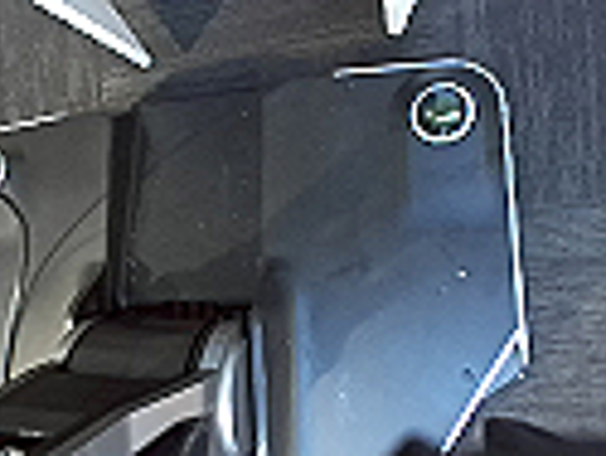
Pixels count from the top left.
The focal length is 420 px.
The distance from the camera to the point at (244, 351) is 14.9 inches.
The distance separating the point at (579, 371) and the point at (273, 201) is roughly 21.0 inches.
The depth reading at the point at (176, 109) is 20.9 inches.
